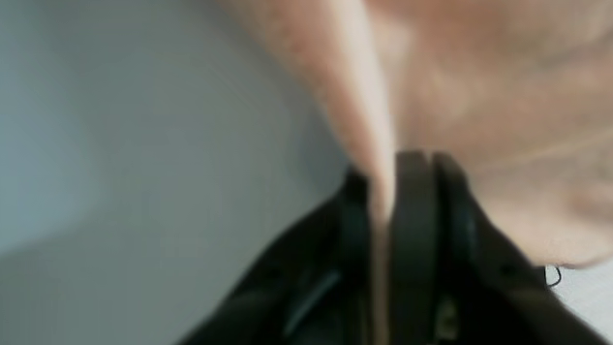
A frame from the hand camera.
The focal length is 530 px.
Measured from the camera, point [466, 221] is 0.090 m away.
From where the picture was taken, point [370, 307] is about 0.096 m away.
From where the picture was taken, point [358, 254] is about 0.091 m away.
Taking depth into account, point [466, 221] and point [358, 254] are 0.020 m apart.
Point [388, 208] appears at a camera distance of 0.095 m.
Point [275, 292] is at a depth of 0.081 m.
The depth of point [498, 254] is 0.085 m.
